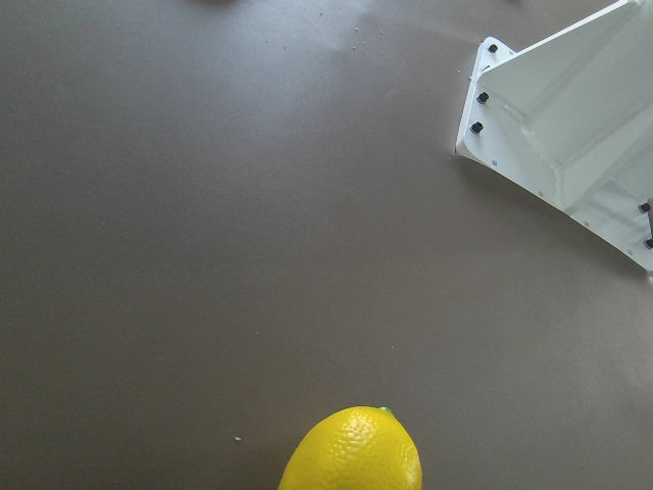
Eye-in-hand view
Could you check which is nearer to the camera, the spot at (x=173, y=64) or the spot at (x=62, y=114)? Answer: The spot at (x=62, y=114).
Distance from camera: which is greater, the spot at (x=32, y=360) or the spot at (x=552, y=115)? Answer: The spot at (x=552, y=115).
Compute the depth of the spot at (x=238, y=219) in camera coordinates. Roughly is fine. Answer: 13 inches.
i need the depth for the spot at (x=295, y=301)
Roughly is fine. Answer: 12 inches.
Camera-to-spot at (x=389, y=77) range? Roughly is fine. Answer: 19 inches.
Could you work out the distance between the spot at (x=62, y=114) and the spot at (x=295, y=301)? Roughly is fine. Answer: 8 inches.
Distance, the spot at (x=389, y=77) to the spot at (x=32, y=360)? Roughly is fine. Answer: 16 inches.
